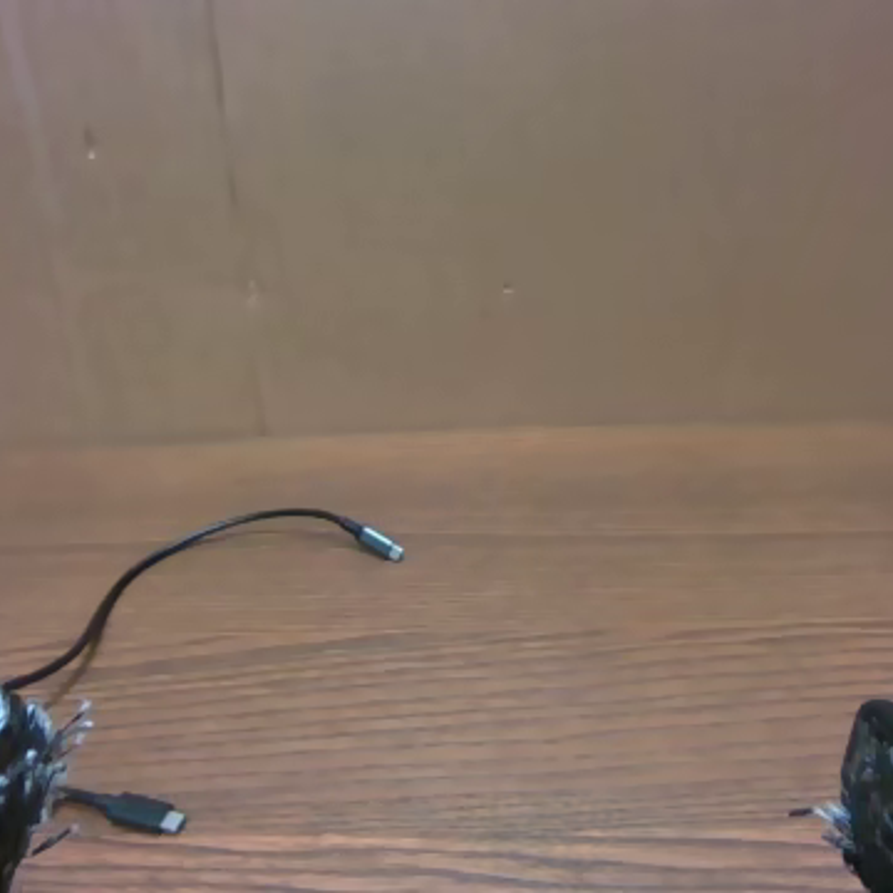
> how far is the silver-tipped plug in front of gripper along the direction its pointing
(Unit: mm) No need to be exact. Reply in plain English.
338 millimeters or so.
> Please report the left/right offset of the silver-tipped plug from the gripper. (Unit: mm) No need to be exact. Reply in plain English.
52 millimeters left to line up with the silver-tipped plug.
